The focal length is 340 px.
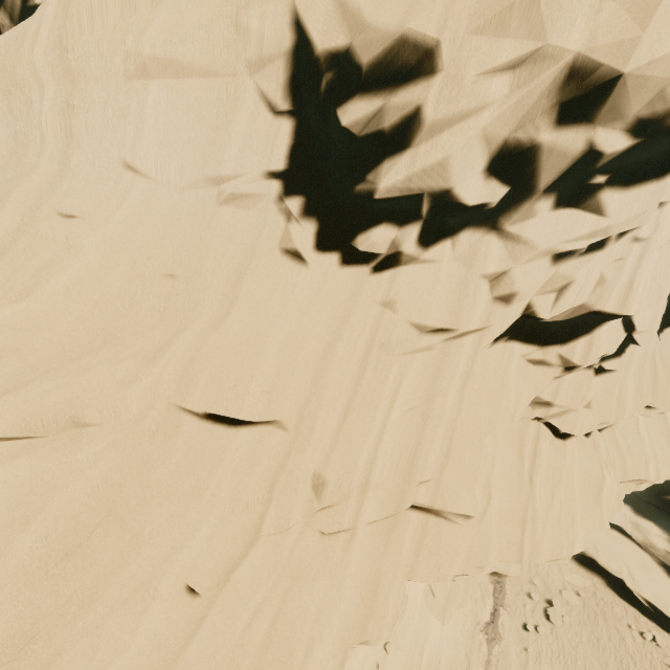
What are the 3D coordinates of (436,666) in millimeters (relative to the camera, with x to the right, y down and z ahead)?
(5522, 18112, 18312)

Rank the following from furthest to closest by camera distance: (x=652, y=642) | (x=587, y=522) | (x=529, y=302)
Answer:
(x=652, y=642) → (x=587, y=522) → (x=529, y=302)

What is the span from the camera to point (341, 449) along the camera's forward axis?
6699mm

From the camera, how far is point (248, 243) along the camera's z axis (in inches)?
296

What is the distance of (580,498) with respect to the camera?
10.7 m

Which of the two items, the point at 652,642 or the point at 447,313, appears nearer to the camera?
the point at 447,313

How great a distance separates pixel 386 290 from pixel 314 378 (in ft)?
8.24

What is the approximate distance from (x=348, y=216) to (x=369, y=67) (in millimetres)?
2544

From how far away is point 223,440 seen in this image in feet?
22.1

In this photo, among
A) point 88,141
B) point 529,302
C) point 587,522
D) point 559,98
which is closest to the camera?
point 559,98

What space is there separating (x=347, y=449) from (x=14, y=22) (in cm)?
3106

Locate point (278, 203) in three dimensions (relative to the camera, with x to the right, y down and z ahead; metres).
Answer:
(-1.25, -2.94, 7.49)

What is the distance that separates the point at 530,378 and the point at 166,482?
29.4 ft

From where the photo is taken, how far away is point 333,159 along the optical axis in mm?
7262

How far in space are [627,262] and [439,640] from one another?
2217 centimetres

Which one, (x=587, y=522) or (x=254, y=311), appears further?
(x=587, y=522)

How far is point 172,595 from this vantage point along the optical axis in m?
5.45

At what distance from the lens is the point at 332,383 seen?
22.7 feet

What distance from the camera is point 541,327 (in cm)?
873

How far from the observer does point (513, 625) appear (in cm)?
1958

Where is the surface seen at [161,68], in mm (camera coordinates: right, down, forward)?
(-3327, -5117, 6434)

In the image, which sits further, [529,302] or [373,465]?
[529,302]

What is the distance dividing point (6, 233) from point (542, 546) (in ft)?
46.0
